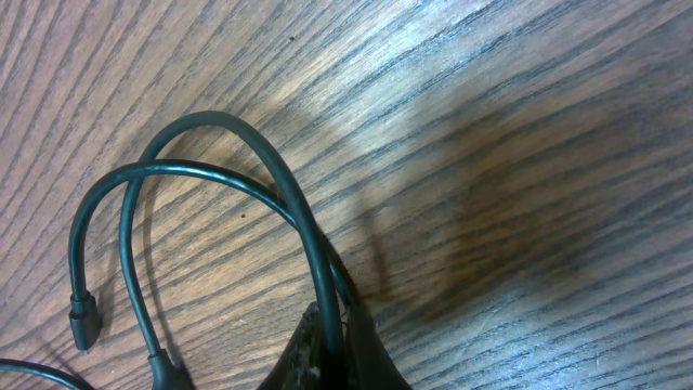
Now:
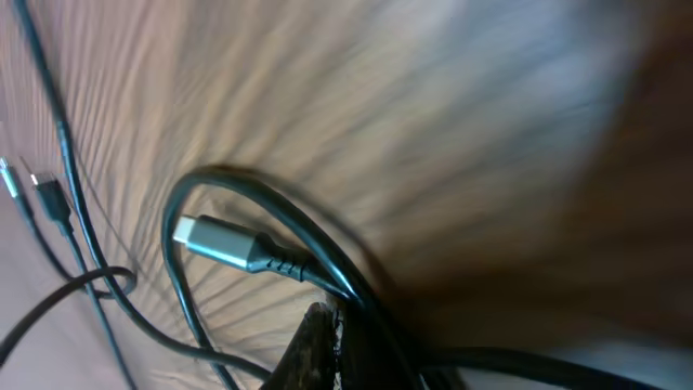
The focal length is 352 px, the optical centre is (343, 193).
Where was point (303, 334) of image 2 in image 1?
on the gripper
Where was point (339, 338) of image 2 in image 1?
on the gripper
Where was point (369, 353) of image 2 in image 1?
on the gripper
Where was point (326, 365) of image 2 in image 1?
on the gripper
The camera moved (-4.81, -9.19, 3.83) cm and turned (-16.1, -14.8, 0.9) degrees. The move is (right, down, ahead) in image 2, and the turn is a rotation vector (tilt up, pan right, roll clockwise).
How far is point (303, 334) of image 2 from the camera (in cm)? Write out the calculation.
In image 1: it moves with the camera, so can't triangulate
Depth by eye ≈ 7.2 cm
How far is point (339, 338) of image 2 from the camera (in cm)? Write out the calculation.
In image 1: it moves with the camera, so can't triangulate
Depth by eye ≈ 7.3 cm
